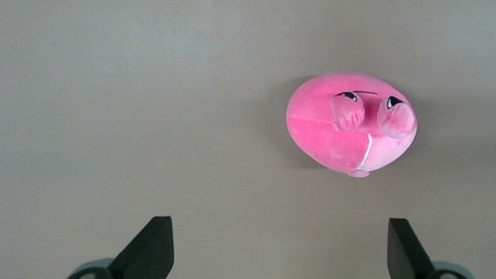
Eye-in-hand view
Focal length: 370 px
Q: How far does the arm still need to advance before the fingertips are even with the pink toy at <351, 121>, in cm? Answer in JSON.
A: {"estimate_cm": 27.9}
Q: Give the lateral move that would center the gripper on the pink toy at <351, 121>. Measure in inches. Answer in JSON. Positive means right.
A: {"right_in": 2.7}
